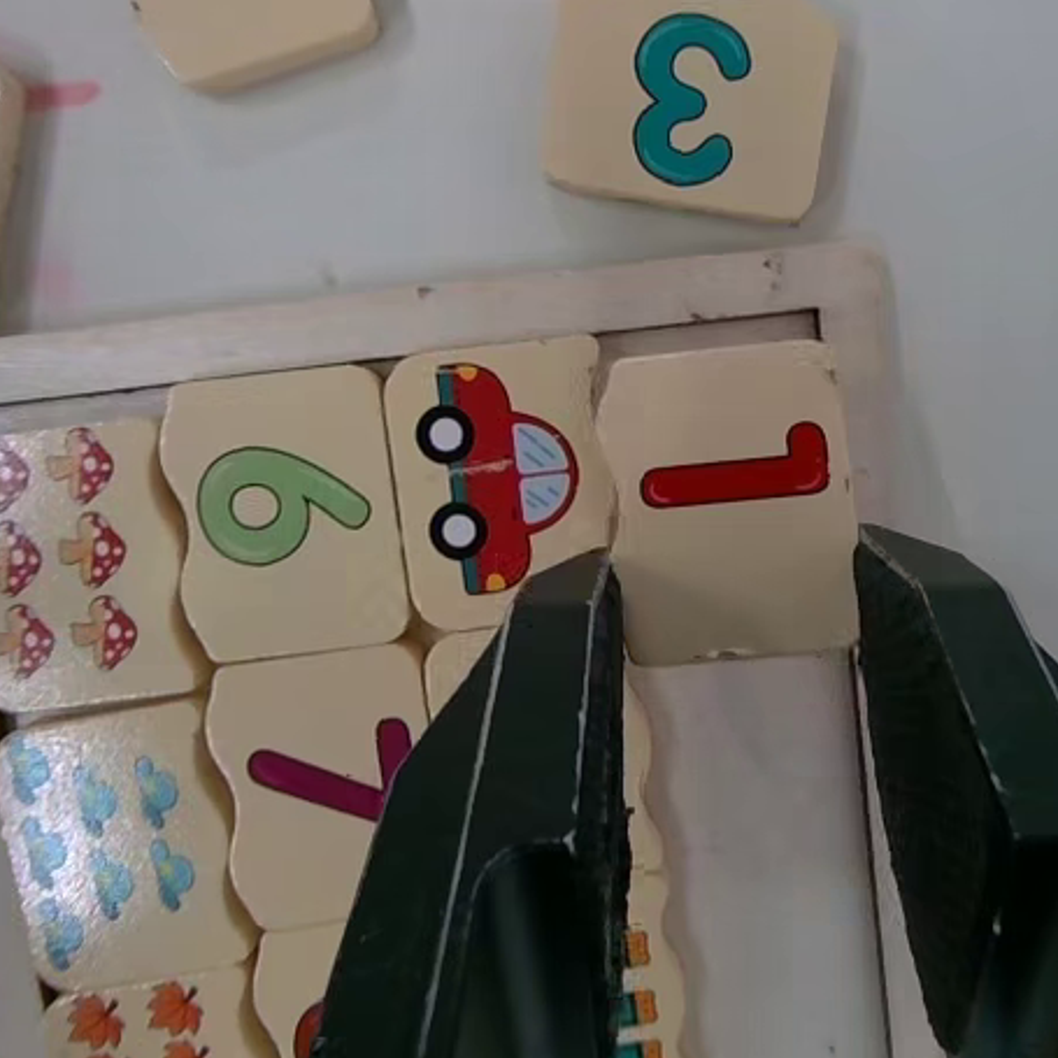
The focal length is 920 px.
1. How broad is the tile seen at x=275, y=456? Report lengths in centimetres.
2.5cm
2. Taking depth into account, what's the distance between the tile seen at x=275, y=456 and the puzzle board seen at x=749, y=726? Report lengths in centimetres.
6.9cm
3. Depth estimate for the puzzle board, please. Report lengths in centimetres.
11.9cm
